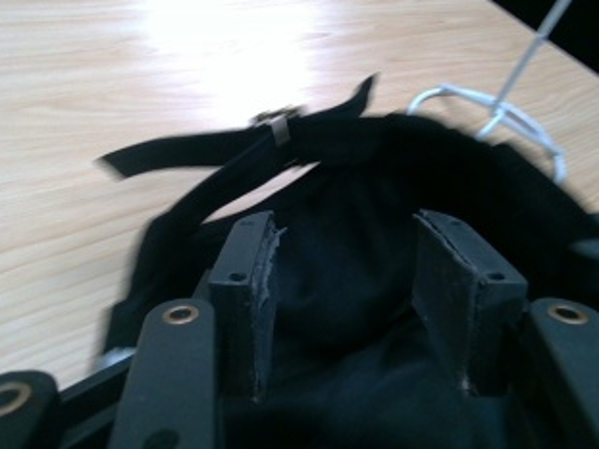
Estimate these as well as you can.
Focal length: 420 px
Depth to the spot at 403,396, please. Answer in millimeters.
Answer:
about 177 mm
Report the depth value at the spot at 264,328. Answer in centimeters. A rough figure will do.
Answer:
about 9 cm
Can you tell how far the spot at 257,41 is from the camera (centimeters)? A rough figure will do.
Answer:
about 37 cm
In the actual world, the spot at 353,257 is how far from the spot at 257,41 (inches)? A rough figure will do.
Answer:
about 10 in
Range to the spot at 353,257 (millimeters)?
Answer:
about 199 mm
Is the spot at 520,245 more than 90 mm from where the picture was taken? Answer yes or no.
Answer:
yes
